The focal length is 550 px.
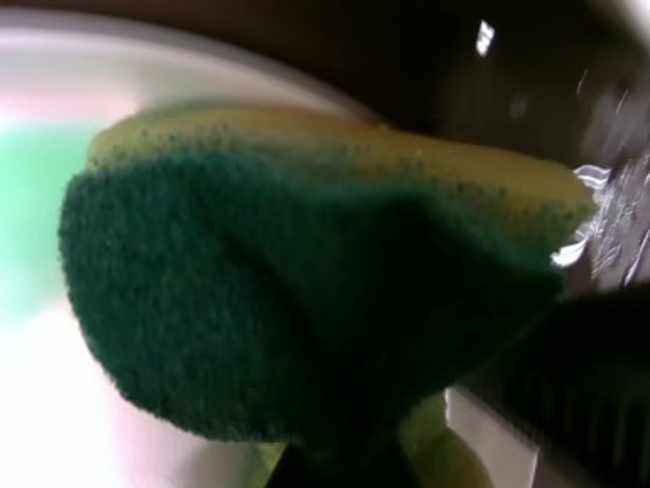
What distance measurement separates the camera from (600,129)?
0.130m

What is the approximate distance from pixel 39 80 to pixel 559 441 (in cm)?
11.3

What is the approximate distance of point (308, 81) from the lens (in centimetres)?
10.0

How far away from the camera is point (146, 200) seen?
3.49 inches

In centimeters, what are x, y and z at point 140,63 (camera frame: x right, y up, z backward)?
(-2.9, 2.9, -8.9)

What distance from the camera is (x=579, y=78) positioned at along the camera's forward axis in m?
0.123

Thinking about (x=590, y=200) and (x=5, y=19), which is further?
(x=590, y=200)

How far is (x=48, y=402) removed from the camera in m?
0.100

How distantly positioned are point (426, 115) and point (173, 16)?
0.051 metres

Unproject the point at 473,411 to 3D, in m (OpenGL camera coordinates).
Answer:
(0.040, -0.045, -0.143)

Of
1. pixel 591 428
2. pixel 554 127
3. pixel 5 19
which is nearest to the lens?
pixel 5 19

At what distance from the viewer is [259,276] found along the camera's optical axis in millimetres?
92

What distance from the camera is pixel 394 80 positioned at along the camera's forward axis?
0.106 m

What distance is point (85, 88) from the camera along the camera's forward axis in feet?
0.287

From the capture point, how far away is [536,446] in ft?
0.367

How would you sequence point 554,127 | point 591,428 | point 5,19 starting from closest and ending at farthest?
point 5,19, point 591,428, point 554,127

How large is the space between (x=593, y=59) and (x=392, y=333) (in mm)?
81

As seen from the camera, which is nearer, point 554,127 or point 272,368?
point 272,368

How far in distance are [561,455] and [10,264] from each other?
0.107 metres

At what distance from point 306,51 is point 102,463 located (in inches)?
3.47

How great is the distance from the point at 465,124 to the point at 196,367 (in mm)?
73

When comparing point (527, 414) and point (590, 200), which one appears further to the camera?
point (590, 200)

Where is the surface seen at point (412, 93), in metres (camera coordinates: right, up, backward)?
(0.017, 0.030, -0.109)
